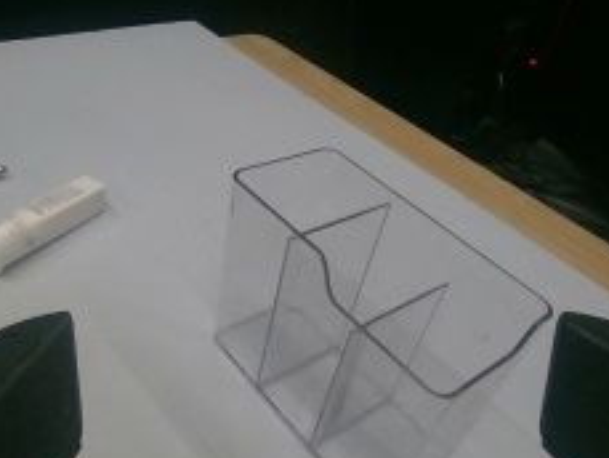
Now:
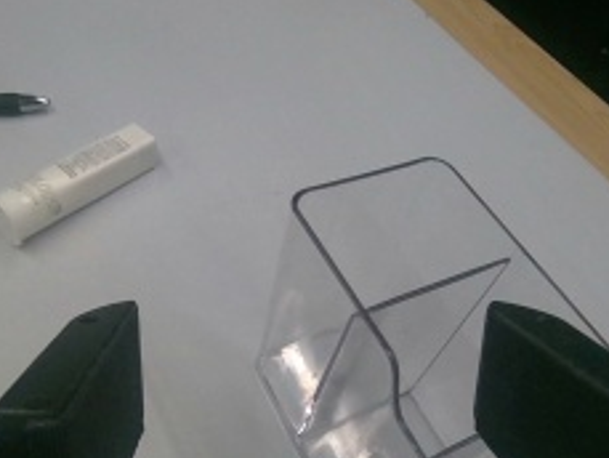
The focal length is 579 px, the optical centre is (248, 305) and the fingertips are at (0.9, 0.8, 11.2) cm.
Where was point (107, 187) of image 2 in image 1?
[68, 226]
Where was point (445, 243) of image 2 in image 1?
[346, 204]
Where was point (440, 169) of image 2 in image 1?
[334, 155]
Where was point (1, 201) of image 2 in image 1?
out of view
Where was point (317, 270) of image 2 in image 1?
[260, 217]
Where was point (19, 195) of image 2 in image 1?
out of view
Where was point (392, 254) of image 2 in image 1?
[311, 204]
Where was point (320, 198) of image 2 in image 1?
[254, 173]
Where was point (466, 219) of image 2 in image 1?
[357, 183]
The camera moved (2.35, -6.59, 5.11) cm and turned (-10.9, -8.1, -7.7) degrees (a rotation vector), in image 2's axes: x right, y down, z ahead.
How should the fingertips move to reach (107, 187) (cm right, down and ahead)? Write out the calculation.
In image 1: (68, 226)
Lens distortion: small
Without the rotation = (68, 226) rotated by (10.9, 8.1, 7.7) degrees = (168, 95)
Shift in y = 95 − 187 = -92 px
Pixels from centre = 95 − 305 = -210 px
Depth = (focal length × move down − pixels from centre × move ahead) ÷ shift = (579 × (-6.59) − (-210) × 5.11) ÷ (-92) = (-3815.61 − (-1073.1)) ÷ (-92) = -2742.51 ÷ (-92) = 29.8 cm
Right of the camera = (x − centre x) × depth ÷ focal length = (107 − 248) × 29.8 ÷ 579 = -7.3 cm
Down from the camera = (y − centre y) × depth ÷ focal length = (187 − 305) × 29.8 ÷ 579 = -6.1 cm
From the fingertips = (right, down, depth) − fingertips = (-7.3, -6.1, 29.8) − (0.9, 0.8, 11.2) = (-8.2, -6.9, 18.6) cm
Between the fingers? no
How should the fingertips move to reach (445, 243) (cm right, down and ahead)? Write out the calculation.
In image 1: (346, 204)
Lens distortion: small
Without the rotation = (346, 204) rotated by (10.9, 8.1, 7.7) degrees = (462, 101)
Shift in y = 101 − 243 = -142 px
Pixels from centre = 101 − 305 = -204 px
Depth = (focal length × move down − pixels from centre × move ahead) ÷ shift = (579 × (-6.59) − (-204) × 5.11) ÷ (-142) = (-3815.61 − (-1042.44)) ÷ (-142) = -2773.17 ÷ (-142) = 19.5 cm
Right of the camera = (x − centre x) × depth ÷ focal length = (445 − 248) × 19.5 ÷ 579 = 6.6 cm
Down from the camera = (y − centre y) × depth ÷ focal length = (243 − 305) × 19.5 ÷ 579 = -2.1 cm
From the fingertips = (right, down, depth) − fingertips = (6.6, -2.1, 19.5) − (0.9, 0.8, 11.2) = (5.7, -2.9, 8.3) cm
Between the fingers? no
